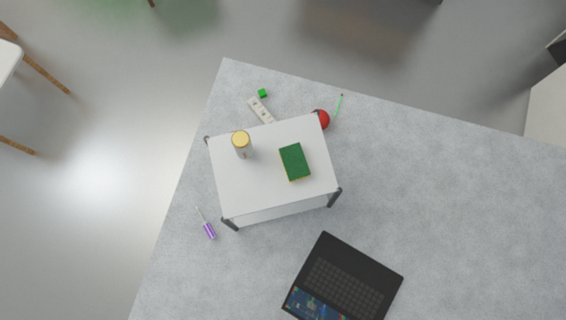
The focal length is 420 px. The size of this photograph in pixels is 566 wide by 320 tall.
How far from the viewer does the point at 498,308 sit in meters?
1.460

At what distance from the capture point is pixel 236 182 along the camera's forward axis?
49.63 inches

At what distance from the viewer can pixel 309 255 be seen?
149.8cm

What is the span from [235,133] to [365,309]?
781 mm

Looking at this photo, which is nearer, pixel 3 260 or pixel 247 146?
pixel 247 146

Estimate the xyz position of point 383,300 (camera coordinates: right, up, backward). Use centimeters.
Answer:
(35.0, -48.9, -145.8)

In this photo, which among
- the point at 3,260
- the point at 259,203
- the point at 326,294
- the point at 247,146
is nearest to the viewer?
the point at 247,146

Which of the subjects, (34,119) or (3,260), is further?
(34,119)

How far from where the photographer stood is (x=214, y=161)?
1.278 meters

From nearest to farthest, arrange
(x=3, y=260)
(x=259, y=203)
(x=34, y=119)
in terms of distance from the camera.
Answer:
(x=259, y=203) → (x=3, y=260) → (x=34, y=119)

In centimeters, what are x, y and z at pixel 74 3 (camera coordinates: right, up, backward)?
(-123.8, 93.3, -248.5)

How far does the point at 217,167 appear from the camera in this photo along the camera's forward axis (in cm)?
127.3

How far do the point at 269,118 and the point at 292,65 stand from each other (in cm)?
86.9

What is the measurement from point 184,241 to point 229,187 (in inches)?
15.67

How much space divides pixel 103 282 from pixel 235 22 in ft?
5.196

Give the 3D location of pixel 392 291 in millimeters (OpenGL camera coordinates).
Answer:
(384, -461, -1465)

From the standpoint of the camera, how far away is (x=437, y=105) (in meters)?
2.304

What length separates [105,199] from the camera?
219.0 cm

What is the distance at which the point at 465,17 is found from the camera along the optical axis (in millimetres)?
2439

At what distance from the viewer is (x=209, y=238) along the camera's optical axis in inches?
59.44

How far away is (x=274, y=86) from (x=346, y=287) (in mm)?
813

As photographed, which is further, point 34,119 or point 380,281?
point 34,119

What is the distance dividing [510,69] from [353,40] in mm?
897
